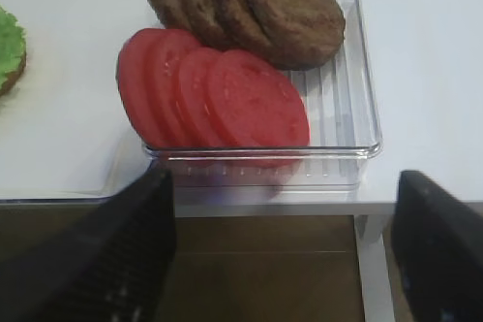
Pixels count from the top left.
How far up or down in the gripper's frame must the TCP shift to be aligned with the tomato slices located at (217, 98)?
Down 1.1 in

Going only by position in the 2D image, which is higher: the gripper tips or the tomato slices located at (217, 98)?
The tomato slices located at (217, 98)

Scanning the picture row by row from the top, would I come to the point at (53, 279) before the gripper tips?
No

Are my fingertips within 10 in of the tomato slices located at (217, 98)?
Yes

